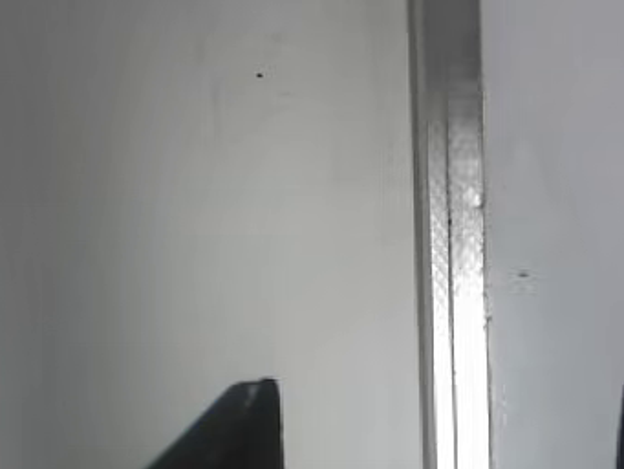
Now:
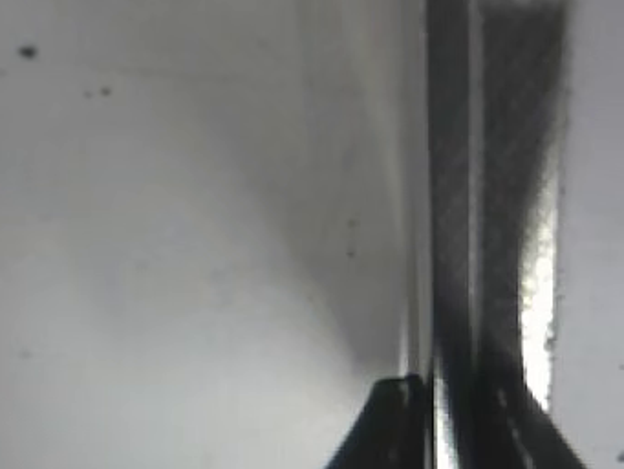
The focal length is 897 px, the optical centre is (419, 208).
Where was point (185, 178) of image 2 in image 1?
[306, 131]
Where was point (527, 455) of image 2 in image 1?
on the gripper
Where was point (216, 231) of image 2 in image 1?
[316, 154]
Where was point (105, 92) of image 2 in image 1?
[280, 96]
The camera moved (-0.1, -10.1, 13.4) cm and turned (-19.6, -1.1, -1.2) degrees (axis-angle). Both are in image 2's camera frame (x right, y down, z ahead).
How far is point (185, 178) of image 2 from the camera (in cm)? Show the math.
Same point in image 1: (306, 131)
Lens distortion: small
Corrected for the turn = (306, 131) rotated by (19.6, 1.1, 1.2) degrees = (319, -203)
Disparity in y = -203 − 178 = -381 px
Pixels from centre = -203 − 208 = -411 px
Depth = (focal length × move down − pixels from centre × move ahead) ÷ disparity = (897 × (-10.1) − (-411) × 13.4) ÷ (-381) = (-9059.7 − (-5507.4)) ÷ (-381) = -3552.3 ÷ (-381) = 9.3 cm
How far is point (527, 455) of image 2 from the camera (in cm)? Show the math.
Same point in image 1: it moves with the camera, so can't triangulate
Depth by eye ≈ 9.6 cm
